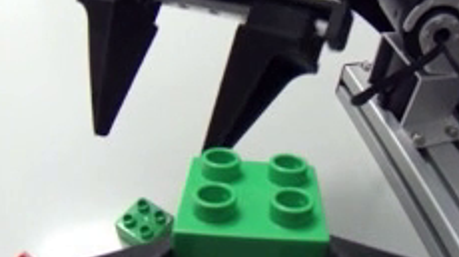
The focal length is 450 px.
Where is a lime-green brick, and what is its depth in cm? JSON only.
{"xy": [250, 230], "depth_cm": 9.5}
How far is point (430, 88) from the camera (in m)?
0.348
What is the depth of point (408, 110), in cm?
36.0
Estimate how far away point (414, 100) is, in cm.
35.2
